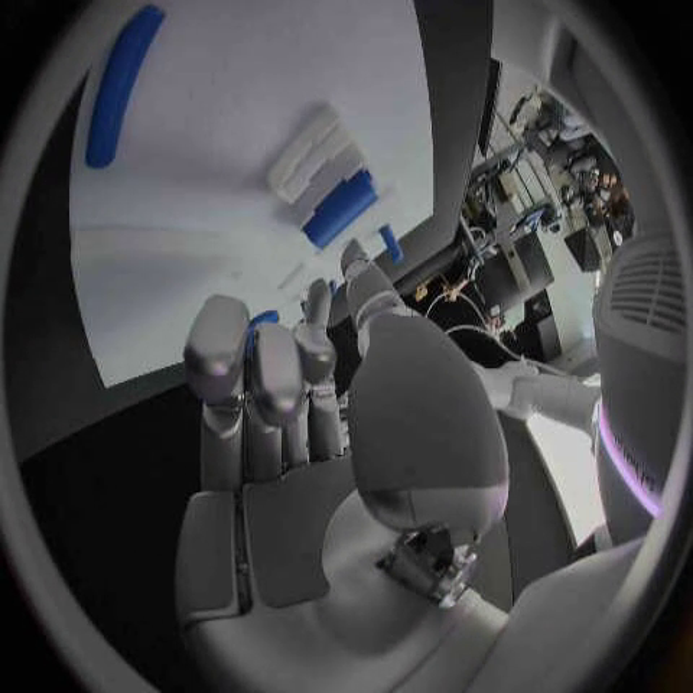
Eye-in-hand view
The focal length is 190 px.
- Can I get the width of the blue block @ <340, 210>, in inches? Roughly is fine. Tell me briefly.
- I'd estimate 1 inch.
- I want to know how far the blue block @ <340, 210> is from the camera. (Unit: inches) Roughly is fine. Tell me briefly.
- Maybe 5 inches.
